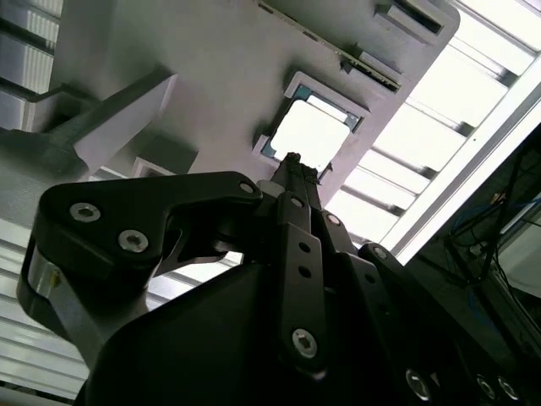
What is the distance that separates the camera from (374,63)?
191mm

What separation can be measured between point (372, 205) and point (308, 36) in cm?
14.1

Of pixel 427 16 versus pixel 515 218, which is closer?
pixel 427 16

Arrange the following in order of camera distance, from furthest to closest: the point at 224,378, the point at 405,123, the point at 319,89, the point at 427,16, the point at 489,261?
the point at 489,261
the point at 405,123
the point at 319,89
the point at 427,16
the point at 224,378

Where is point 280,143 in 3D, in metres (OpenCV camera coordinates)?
(0.008, -0.039, 0.228)

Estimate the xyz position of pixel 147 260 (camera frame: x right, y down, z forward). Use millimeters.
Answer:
(-26, 13, 71)

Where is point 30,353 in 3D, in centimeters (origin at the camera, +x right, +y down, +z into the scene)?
(-29.3, 18.8, 40.7)

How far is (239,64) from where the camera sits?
0.710ft

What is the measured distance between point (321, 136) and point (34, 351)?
0.432m

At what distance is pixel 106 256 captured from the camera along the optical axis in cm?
6.7

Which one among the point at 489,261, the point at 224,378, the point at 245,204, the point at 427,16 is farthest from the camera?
the point at 489,261

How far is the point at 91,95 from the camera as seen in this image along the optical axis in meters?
0.232

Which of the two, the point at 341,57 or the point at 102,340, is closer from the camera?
the point at 102,340

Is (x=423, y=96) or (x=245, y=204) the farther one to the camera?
(x=423, y=96)

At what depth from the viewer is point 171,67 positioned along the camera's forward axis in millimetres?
219

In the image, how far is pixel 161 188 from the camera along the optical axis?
0.094 meters

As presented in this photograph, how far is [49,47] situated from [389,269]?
0.826ft

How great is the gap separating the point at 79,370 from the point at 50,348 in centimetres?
5.0

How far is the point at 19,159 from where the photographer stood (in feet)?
0.341

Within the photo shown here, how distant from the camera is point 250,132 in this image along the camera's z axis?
0.241m

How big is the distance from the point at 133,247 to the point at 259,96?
17.7 centimetres

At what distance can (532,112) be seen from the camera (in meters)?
0.230

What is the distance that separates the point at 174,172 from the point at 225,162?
0.157ft
